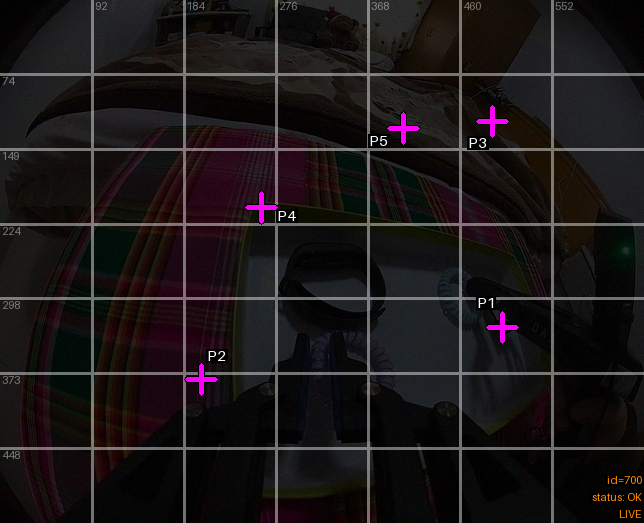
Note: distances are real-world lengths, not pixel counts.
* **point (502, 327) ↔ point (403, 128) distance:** 57 cm.
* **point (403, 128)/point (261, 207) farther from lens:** Point (403, 128).
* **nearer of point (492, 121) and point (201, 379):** Point (201, 379).
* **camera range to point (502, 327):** 18 cm.
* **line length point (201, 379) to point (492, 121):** 202 cm.
